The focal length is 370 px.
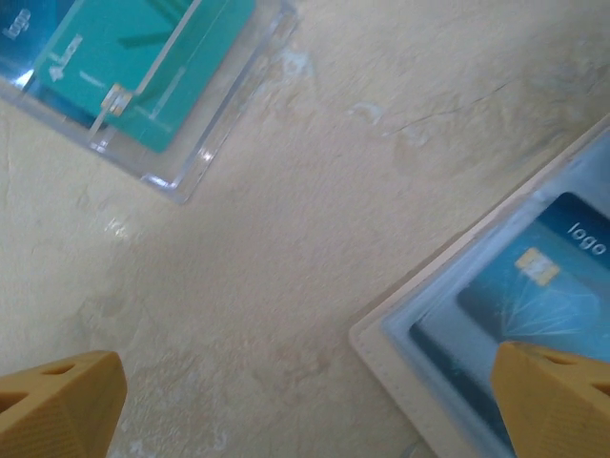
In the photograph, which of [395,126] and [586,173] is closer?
[586,173]

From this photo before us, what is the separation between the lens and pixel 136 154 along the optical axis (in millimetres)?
164

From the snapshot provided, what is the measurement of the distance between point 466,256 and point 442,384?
4.5 centimetres

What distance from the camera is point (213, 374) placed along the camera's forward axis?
15.0 cm

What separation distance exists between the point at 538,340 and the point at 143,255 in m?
0.160

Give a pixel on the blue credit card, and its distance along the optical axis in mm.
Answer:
(543, 277), 122 mm

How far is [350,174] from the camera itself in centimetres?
15.3

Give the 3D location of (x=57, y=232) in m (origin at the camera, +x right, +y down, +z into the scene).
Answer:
(-0.123, 0.003, 0.186)

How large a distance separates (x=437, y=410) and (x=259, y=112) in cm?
14.0

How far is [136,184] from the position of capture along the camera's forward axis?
0.180m

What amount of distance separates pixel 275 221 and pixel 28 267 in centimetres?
13.3

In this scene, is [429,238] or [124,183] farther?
[124,183]

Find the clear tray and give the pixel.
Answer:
[205,157]

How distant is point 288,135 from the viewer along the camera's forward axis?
0.164 metres

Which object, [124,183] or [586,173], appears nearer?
[586,173]

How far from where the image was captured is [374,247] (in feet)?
0.474

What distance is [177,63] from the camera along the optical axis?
0.529 ft

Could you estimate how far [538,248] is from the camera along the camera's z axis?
124 millimetres

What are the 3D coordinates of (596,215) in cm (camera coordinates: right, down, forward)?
(9.8, -0.4, 12.2)
